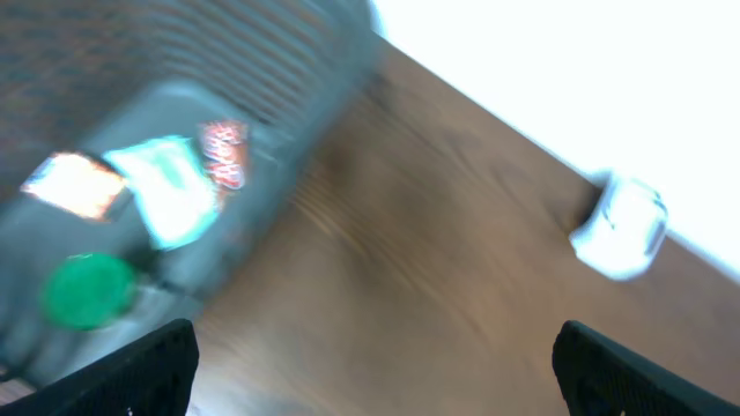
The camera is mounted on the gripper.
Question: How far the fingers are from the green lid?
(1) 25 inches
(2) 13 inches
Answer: (2) 13 inches

